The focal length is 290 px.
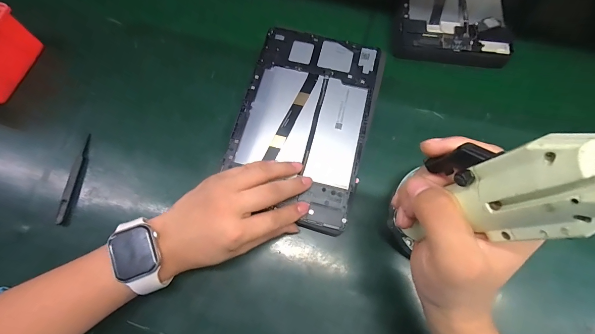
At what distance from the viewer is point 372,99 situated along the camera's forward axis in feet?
1.173

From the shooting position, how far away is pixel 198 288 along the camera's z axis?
1.002 feet

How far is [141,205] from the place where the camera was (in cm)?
34.4

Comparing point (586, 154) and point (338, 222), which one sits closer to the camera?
point (586, 154)

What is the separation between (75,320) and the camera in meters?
0.268

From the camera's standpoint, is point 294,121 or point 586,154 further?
point 294,121

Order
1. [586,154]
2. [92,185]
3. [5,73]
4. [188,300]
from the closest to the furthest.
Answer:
[586,154], [188,300], [92,185], [5,73]

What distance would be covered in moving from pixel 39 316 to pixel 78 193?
14.0 centimetres

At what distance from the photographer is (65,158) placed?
1.153ft

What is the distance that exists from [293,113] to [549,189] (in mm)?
265

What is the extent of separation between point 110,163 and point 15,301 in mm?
158

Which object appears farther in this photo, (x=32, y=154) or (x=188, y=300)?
(x=32, y=154)

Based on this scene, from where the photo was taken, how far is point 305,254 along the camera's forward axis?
32.1 cm

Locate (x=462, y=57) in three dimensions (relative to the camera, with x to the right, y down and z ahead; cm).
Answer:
(22.1, -14.6, 38.9)

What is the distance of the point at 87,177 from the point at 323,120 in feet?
0.953

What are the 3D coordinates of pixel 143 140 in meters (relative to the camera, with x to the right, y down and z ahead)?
(-0.188, -0.032, 0.355)

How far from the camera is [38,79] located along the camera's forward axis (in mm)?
378

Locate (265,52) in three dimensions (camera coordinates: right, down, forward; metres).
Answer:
(-0.041, -0.147, 0.373)

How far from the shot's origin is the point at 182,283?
302 mm

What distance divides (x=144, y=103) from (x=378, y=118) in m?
0.291

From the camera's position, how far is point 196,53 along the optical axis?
39.6cm

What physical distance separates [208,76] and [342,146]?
205 mm

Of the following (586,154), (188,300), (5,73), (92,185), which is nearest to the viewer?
(586,154)
